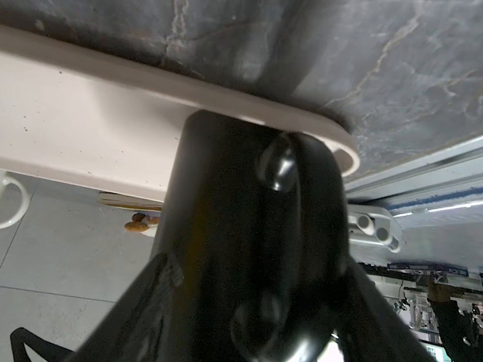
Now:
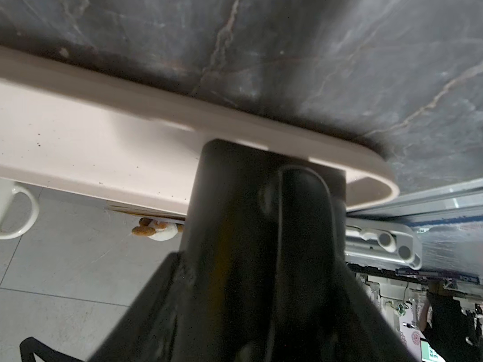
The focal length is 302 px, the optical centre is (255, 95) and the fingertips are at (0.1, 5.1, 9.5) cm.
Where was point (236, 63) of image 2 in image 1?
[195, 31]
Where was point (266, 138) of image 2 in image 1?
[239, 109]
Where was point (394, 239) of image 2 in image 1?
[372, 221]
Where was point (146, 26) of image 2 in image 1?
out of view
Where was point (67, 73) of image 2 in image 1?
[44, 43]
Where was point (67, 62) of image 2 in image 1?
[44, 34]
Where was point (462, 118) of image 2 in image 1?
[407, 83]
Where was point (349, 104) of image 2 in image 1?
[304, 71]
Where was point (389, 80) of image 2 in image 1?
[334, 44]
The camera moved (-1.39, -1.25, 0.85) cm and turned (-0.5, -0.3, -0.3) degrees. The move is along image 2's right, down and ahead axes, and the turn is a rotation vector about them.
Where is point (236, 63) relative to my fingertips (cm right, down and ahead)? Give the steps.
In image 1: (195, 31)
Lens distortion: small
Corrected for the turn = (195, 31) rotated by (0.5, 0.3, 0.3) degrees = (197, 28)
Parallax in x = 197 - 236 = -39 px
Pixels from centre = 197 - 255 = -58 px
Depth = (focal length × move right - pixels from centre × move ahead) / parallax = (302 × (-1.39) - (-58) × 0.85) / (-39) = (-419.78 - (-49.3)) / (-39) = -370.48 / (-39) = 9.5 cm
Right of the camera = (x - centre x) × depth / focal length = (236 - 255) × 9.5 / 302 = -0.6 cm
Down from the camera = (y - centre y) × depth / focal length = (63 - 95) × 9.5 / 302 = -1.0 cm
Offset = (right, down, depth) - fingertips = (-0.6, -1.0, 9.5) - (0.1, 5.1, 9.5) = (-0.7, -6.1, 0.0) cm
Would closing now pinch that exact spot? no
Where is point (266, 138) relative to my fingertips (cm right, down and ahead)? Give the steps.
In image 1: (239, 109)
Lens distortion: small
Corrected for the turn = (239, 109) rotated by (0.5, 0.3, 0.3) degrees = (241, 106)
Parallax in y = 106 - 138 = -32 px
Pixels from centre = 106 - 95 = 11 px
Depth = (focal length × move down - pixels from centre × move ahead) / parallax = (302 × (-1.25) - 11 × 0.85) / (-32) = (-377.5 - 9.35) / (-32) = -386.85 / (-32) = 12.1 cm
Right of the camera = (x - centre x) × depth / focal length = (266 - 255) × 12.1 / 302 = 0.4 cm
Down from the camera = (y - centre y) × depth / focal length = (138 - 95) × 12.1 / 302 = 1.7 cm
Offset = (right, down, depth) - fingertips = (0.4, 1.7, 12.1) - (0.1, 5.1, 9.5) = (0.3, -3.4, 2.6) cm
Would closing now pinch that exact spot? no
